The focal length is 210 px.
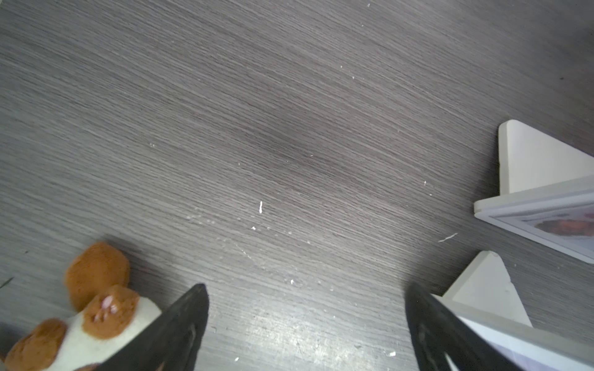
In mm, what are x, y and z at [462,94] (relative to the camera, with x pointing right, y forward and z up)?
(168, 218, 83)

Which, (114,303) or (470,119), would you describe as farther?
(470,119)

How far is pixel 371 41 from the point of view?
206 mm

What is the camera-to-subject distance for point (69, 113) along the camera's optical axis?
0.535ft

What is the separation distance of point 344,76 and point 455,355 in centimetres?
19.7

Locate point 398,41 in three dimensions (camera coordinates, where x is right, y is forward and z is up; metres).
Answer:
(0.097, 0.210, 0.130)

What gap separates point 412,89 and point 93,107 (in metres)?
0.283

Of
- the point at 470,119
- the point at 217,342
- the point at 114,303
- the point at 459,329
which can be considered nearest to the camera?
the point at 459,329

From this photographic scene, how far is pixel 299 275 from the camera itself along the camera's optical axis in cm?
18.1

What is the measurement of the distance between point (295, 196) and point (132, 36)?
18.6 cm

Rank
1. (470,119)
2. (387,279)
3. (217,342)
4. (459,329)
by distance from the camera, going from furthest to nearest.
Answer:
(470,119) > (387,279) > (217,342) > (459,329)

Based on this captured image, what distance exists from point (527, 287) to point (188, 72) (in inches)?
15.13

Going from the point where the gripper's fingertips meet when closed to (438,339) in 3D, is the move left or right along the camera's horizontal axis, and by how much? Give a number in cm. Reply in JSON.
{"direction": "right", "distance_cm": 4.7}

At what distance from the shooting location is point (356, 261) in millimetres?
190

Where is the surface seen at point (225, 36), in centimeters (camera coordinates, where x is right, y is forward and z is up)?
(-6.9, 18.5, 11.8)

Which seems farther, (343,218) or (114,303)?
(343,218)

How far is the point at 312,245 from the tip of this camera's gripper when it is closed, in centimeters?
9.0

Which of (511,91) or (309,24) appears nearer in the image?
(309,24)

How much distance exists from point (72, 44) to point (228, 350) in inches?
10.36

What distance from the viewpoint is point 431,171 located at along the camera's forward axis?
206 mm

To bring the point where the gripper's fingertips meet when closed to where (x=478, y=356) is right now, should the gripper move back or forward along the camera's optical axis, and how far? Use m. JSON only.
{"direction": "back", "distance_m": 0.037}

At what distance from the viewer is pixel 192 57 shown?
0.180 meters

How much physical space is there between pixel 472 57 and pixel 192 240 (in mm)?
326

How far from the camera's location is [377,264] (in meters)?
0.192

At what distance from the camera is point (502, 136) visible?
213 millimetres

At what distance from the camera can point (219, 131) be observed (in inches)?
7.05

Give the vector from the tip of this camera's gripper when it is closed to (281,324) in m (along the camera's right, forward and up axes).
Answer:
(-0.018, 0.081, -0.066)
